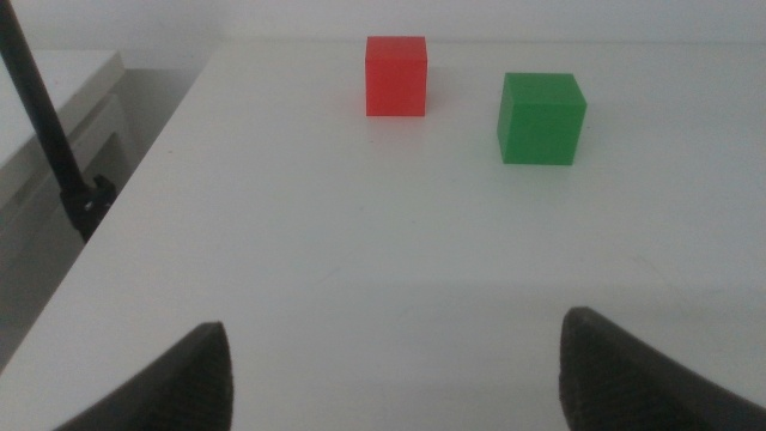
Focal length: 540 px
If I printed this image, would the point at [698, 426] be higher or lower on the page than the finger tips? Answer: lower
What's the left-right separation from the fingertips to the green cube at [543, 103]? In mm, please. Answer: right by 107 millimeters
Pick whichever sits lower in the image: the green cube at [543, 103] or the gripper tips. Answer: the gripper tips
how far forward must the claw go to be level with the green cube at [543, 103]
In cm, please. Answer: ~27.5 centimeters
